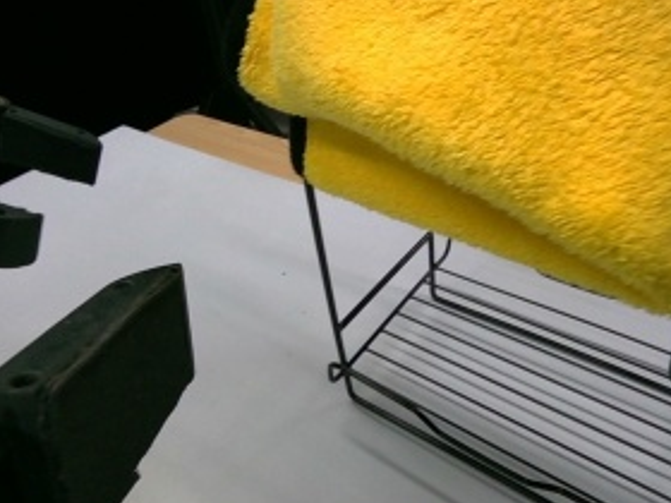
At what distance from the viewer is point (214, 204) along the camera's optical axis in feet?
1.765

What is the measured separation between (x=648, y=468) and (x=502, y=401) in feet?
0.282

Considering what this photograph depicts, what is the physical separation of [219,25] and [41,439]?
168.5 centimetres

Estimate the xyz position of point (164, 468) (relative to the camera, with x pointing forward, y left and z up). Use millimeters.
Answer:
(318, 100, -128)

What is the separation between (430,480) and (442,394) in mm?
57

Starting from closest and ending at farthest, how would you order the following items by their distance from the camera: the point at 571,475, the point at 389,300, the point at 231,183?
the point at 571,475 → the point at 389,300 → the point at 231,183

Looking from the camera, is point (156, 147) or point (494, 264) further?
point (156, 147)

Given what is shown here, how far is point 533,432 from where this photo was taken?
0.981ft

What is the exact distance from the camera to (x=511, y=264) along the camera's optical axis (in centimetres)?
41.4

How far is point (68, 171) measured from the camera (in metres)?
0.251

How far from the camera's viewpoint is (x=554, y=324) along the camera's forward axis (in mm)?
358

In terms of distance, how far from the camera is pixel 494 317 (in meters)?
0.368

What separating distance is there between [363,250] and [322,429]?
0.173m

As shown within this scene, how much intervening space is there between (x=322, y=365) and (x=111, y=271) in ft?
0.740

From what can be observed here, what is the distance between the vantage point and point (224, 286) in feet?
1.435

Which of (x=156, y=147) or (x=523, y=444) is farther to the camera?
(x=156, y=147)

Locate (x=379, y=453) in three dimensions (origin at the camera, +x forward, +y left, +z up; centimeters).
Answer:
(30.4, -2.6, -11.8)

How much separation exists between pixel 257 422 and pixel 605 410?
21.4 centimetres

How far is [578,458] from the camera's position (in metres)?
0.283

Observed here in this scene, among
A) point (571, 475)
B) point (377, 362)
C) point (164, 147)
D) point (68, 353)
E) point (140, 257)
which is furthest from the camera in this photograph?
point (164, 147)

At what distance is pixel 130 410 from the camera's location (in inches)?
2.99

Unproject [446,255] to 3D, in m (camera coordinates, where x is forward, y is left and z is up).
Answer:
(0.419, -0.091, -0.003)

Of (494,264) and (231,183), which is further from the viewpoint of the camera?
(231,183)
